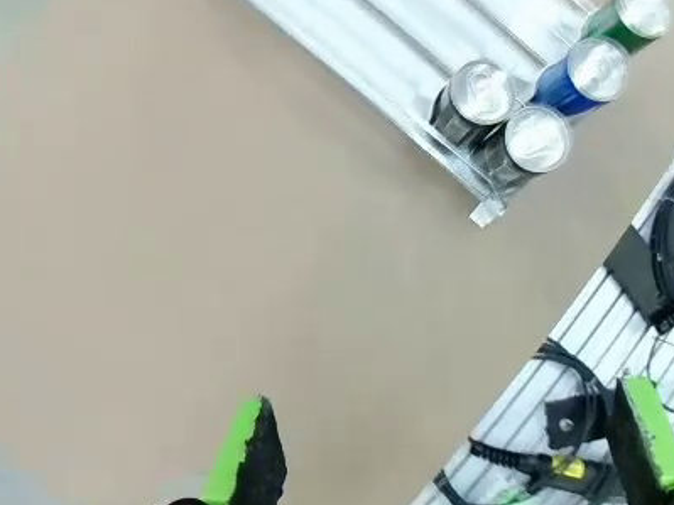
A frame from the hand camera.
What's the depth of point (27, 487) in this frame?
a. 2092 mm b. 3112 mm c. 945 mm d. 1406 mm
d
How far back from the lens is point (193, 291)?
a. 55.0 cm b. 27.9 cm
a
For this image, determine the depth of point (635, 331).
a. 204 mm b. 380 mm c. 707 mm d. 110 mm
c
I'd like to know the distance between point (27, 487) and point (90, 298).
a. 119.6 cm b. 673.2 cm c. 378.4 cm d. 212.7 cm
a
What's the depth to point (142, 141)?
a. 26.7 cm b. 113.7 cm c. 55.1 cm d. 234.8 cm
c
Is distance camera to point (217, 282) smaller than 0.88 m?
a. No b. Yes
b
